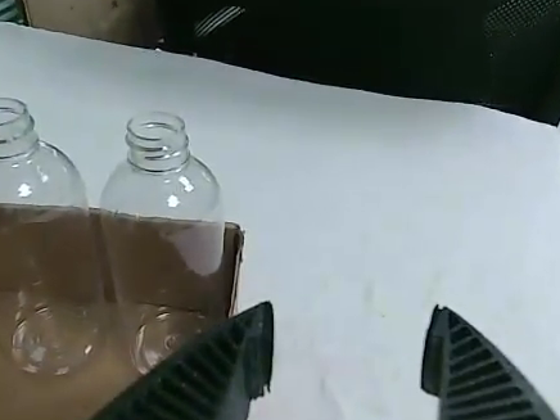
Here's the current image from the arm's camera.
which nearer the spot at pixel (177, 46) or the spot at pixel (540, 303) = The spot at pixel (540, 303)
the spot at pixel (534, 129) depth value = 42 centimeters
depth separation the spot at pixel (1, 165) to the spot at pixel (382, 118) = 23 centimeters
